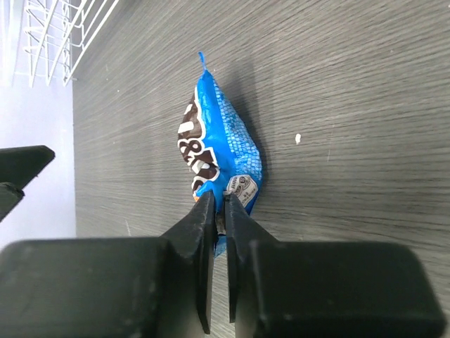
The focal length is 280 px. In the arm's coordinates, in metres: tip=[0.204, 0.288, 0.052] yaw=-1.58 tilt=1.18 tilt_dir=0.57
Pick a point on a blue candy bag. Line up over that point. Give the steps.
Blue candy bag: pixel (216, 146)
Where the gripper would land: (269, 198)
Offset right in the image ≈ -0.010 m
Offset up in the image ≈ 0.032 m
Image right, in the arm's axes = (cos(yaw), sin(yaw)) = (cos(-1.58), sin(-1.58)) = (-0.009, -1.000)
Image up, in the arm's axes = (-sin(yaw), cos(yaw)) = (1.000, -0.009)
Move = offset right · image right + offset up · image up = -0.010 · (-0.009, -1.000) + 0.032 · (1.000, -0.009) = (0.032, 0.010) m
Goal = tip + move = (0.204, 0.288) + (0.032, 0.010) = (0.236, 0.298) m
Length of the move = √(0.032² + 0.010²) = 0.034 m
Lined up already (within 0.02 m)? 0.034 ≥ 0.02, so no
